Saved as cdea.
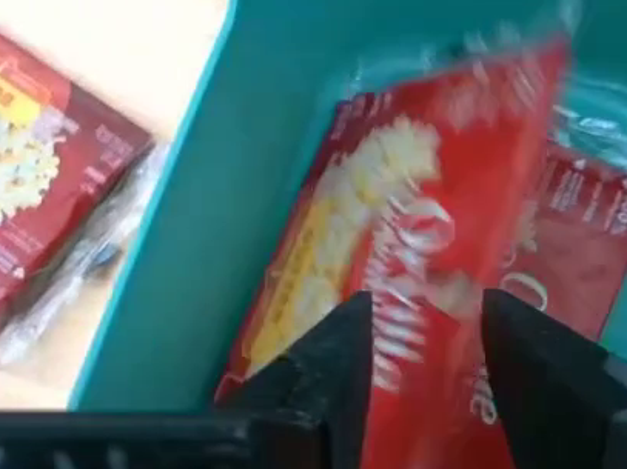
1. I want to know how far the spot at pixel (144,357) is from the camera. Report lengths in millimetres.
143
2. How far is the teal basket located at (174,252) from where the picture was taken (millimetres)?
144
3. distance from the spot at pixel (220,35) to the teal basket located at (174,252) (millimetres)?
61
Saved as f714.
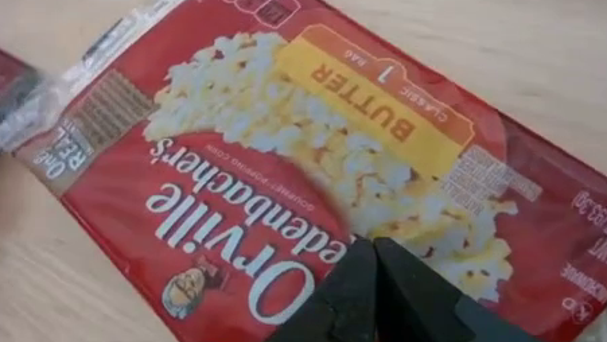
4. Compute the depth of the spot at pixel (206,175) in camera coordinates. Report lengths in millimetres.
115
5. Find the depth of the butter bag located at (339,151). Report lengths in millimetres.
112
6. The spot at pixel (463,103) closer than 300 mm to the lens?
yes
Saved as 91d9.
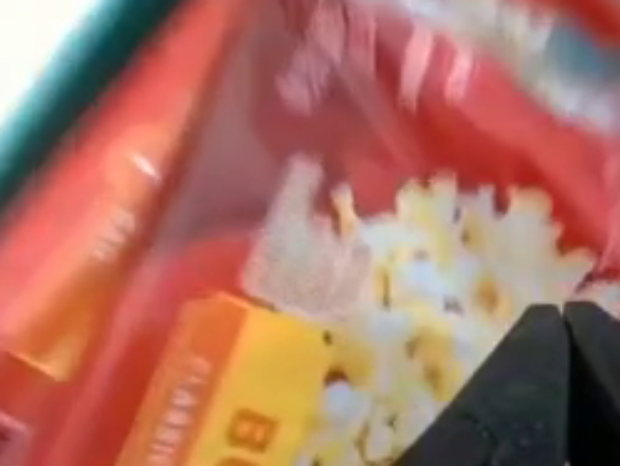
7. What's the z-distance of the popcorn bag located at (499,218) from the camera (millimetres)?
111
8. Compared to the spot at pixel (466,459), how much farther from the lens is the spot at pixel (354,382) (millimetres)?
42
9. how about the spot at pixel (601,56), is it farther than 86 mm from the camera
yes
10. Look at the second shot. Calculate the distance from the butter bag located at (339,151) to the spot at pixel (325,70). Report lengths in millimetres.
25
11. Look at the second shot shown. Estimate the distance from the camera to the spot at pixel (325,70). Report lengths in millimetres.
121
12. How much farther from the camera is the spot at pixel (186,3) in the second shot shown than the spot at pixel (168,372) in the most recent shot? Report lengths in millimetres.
35
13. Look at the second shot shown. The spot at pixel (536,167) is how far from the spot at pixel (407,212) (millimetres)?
33
